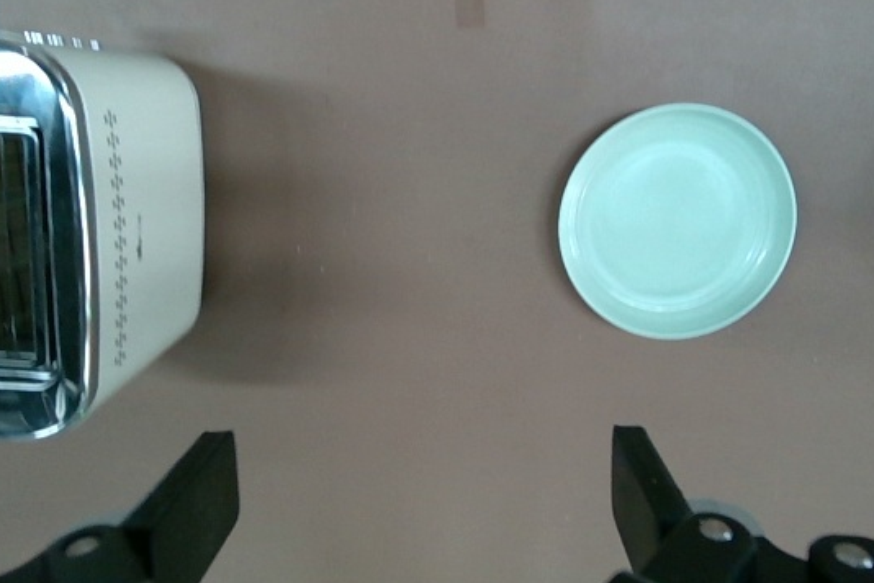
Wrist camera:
Query: Estimate how far the green plate seen at (676, 220) sits to the left or right of the gripper tips.
Result: About 18.8 cm right.
Query: How far does the hand need to go straight ahead to be even with the green plate seen at (676, 220)?
Result: 38.1 cm.
Query: How much do the fingers need to go left or right to get in line with the toaster seen at (138, 213)?
Result: Probably 21.1 cm left.
Query: My hand camera: how far up or down to the toaster seen at (138, 213) from my aim?
Result: Roughly 3.3 cm up.
Query: how far in front of the tool tip is the toaster seen at (138, 213), along the approach
Result: About 26.1 cm, forward only.
